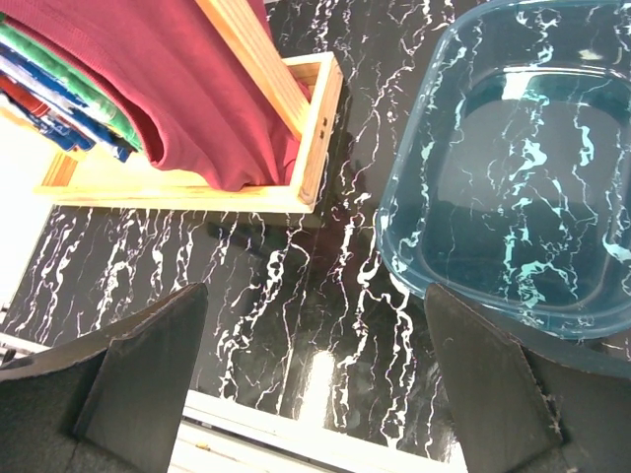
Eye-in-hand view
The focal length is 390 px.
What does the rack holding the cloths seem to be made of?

Light-coloured wood

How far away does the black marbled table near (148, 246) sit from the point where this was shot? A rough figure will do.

Depth: 63 centimeters.

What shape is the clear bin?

It is a rectangle with rounded corners.

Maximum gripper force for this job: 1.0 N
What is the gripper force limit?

1.0 N

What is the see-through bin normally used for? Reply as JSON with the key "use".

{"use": "holding or storing items"}

